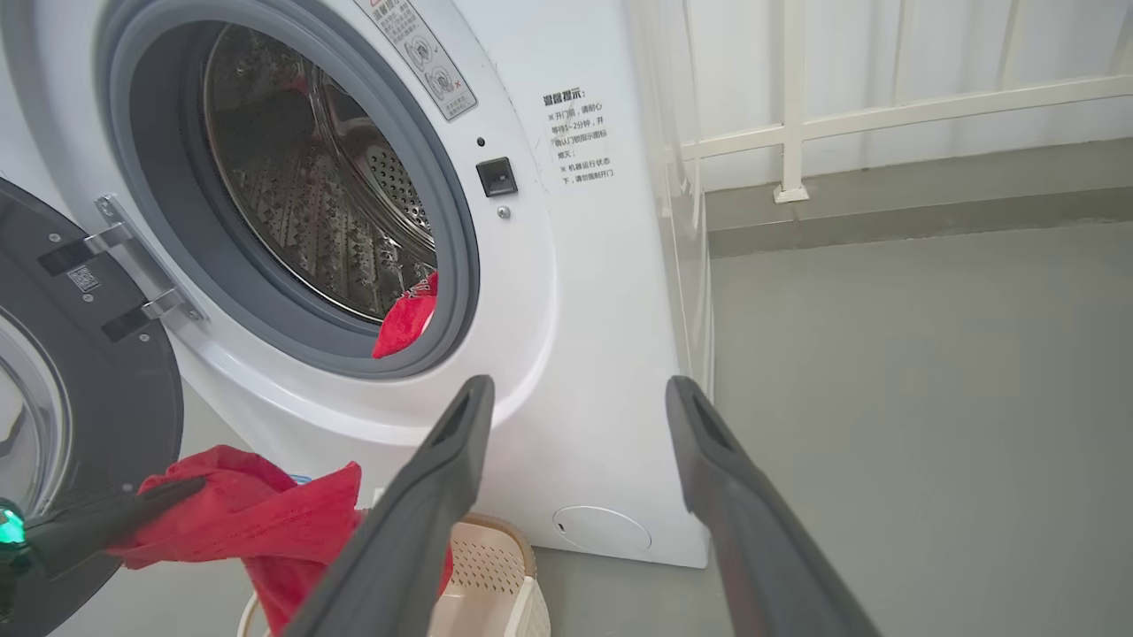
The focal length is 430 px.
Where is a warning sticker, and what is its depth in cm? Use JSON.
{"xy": [407, 32], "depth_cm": 22.3}
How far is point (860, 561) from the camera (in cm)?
41.9
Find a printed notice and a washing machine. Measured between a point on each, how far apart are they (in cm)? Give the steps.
Printed notice: pixel (576, 120), depth ≈ 21.1 cm
Washing machine: pixel (277, 156), depth ≈ 52.9 cm
Gap in the image plane ≈ 37.8 cm
Depth gap = 52.9 - 21.1 = 31.8 cm
Total distance = √(gap in the image plane² + depth gap²) = √(37.8² + 31.8²) = 49.4 cm
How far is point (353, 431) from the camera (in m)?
0.458
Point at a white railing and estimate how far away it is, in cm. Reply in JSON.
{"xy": [726, 142], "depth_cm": 86.4}
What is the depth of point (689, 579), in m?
0.446
